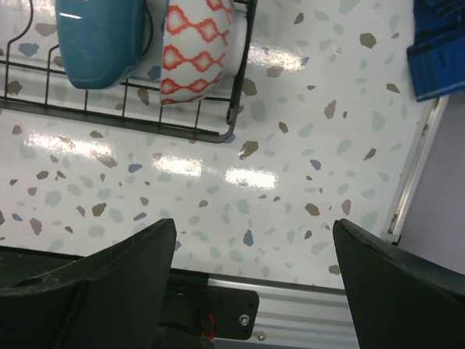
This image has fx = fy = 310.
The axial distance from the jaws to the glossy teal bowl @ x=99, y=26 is 12.5 cm.
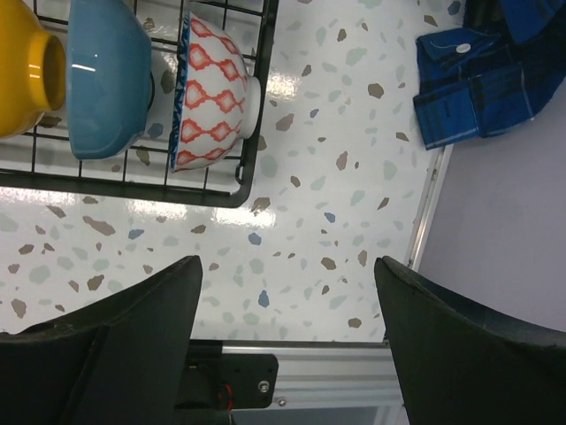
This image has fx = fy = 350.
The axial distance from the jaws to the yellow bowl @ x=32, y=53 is 13.8 cm.
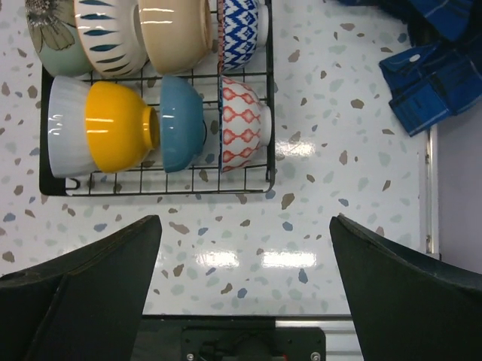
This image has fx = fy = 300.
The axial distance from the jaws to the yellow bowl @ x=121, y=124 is 17.5 cm.
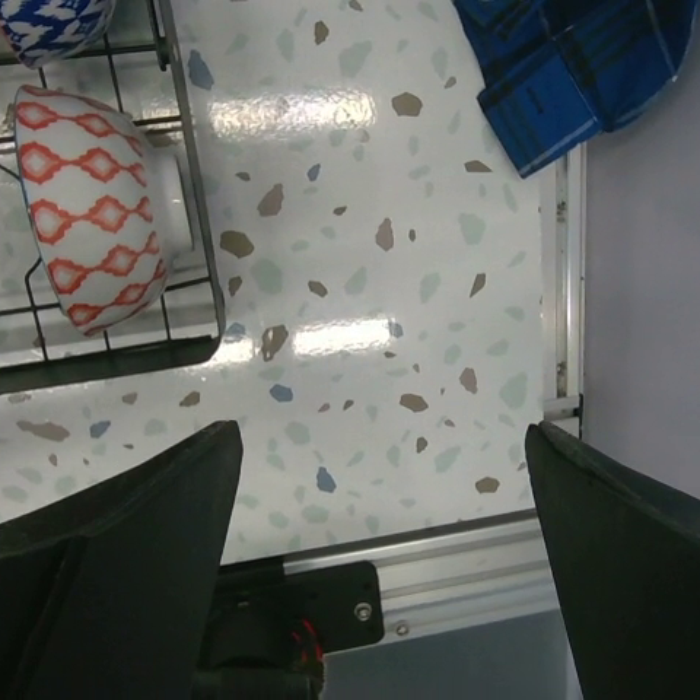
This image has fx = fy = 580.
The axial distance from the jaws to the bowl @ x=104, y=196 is 12.1 cm.
